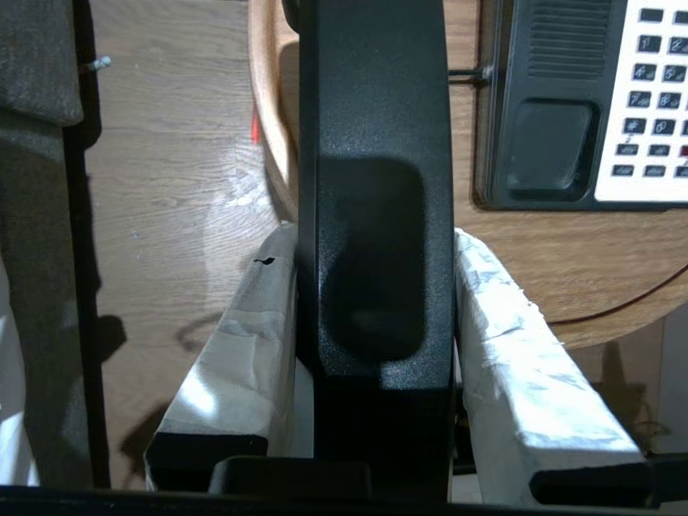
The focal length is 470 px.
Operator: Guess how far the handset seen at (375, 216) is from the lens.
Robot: 9.4 cm
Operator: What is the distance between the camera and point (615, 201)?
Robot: 29.4 cm
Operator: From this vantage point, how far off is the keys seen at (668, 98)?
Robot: 27.7 cm
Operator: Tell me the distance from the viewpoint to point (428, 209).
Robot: 9.5 cm
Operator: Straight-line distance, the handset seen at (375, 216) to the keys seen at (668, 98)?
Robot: 27.4 cm
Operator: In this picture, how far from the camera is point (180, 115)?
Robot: 81.6 cm
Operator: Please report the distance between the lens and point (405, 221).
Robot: 9.4 cm
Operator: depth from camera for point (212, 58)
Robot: 81.1 cm
